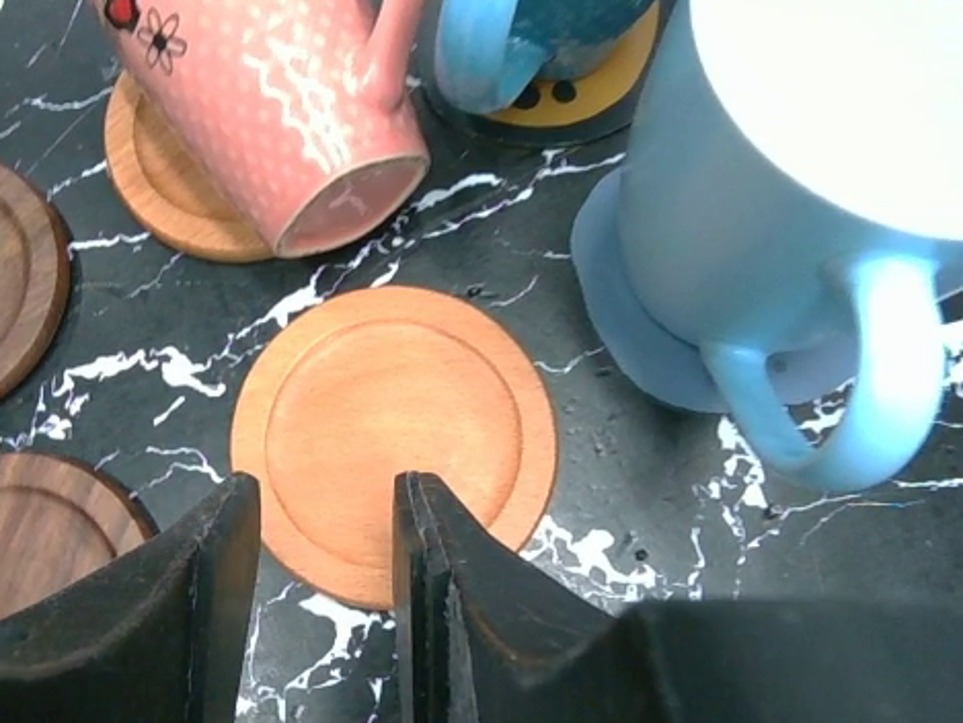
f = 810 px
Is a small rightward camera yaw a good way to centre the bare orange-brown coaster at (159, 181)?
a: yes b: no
b
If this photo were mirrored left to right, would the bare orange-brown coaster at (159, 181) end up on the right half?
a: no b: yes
b
